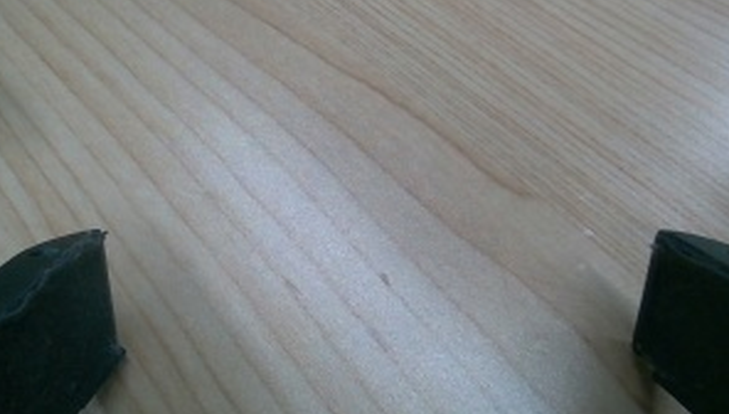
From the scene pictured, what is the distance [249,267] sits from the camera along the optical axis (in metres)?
0.101

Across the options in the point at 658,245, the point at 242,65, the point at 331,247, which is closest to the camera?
the point at 658,245

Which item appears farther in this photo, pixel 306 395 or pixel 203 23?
pixel 203 23

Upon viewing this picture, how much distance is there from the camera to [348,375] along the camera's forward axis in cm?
9.3

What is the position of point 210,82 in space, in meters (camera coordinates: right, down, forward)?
(-0.035, -0.029, 0.121)

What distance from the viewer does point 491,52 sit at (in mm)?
130

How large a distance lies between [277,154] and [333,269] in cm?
2.9

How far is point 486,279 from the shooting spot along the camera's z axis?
0.103m

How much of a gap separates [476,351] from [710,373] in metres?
0.036

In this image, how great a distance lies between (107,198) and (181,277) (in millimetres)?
24

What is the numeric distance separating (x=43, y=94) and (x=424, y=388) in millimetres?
104

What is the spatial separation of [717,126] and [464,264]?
0.068 metres

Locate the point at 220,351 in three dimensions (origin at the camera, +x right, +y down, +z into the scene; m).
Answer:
(-0.026, 0.026, 0.093)

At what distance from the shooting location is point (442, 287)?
0.334ft

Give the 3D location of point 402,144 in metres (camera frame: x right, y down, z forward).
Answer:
(0.008, -0.013, 0.116)

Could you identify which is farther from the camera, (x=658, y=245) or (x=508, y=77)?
(x=508, y=77)

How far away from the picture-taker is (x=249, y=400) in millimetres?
90

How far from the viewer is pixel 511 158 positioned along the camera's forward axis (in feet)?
0.380

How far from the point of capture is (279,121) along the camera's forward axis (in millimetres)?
117

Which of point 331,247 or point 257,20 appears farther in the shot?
point 257,20

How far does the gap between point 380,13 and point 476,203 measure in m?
0.056

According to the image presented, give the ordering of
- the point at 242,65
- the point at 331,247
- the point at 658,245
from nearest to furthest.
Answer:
the point at 658,245 → the point at 331,247 → the point at 242,65

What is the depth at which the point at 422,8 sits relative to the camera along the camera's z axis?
0.445 ft
